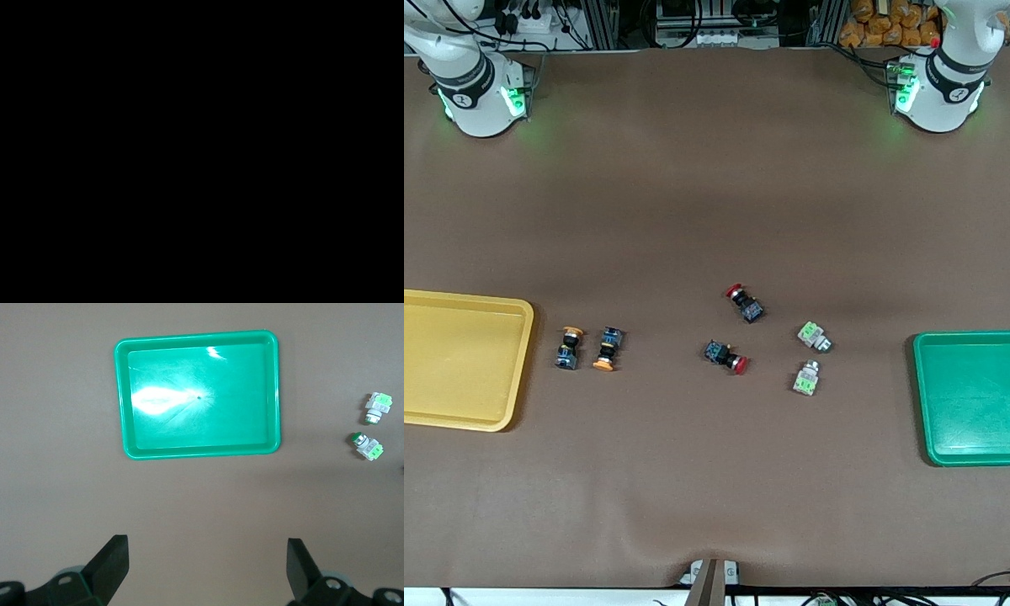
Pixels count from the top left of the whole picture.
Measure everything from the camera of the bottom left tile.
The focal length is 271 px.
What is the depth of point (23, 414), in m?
0.596
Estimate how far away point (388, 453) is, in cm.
59.9
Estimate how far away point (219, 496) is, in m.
0.617
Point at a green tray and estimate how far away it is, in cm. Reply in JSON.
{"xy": [230, 414], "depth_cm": 58.9}
